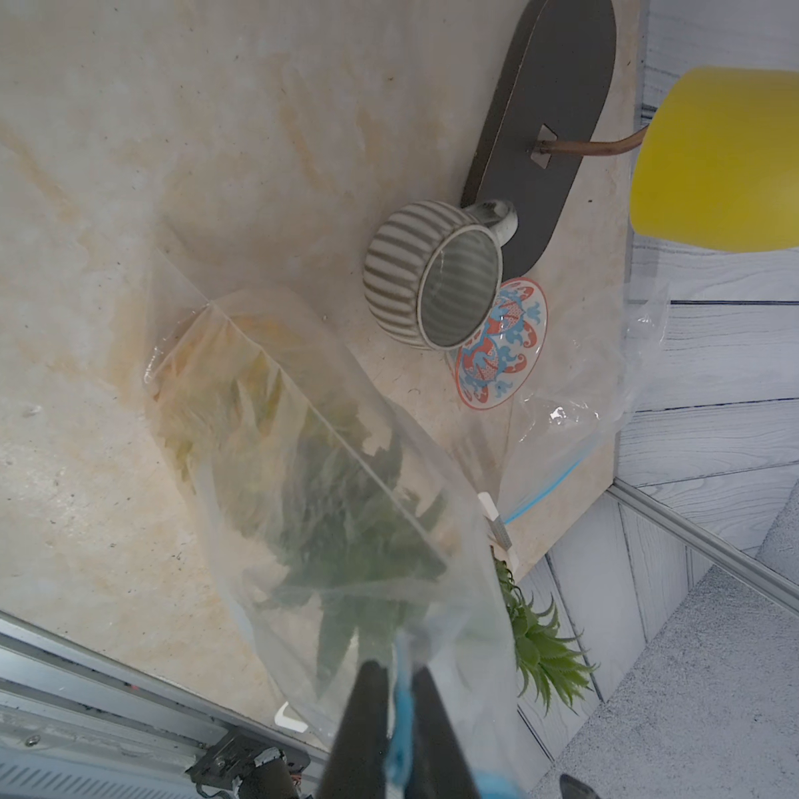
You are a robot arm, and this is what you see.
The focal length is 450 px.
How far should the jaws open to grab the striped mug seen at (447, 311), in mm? 107
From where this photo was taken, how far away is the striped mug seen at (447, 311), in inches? 13.9
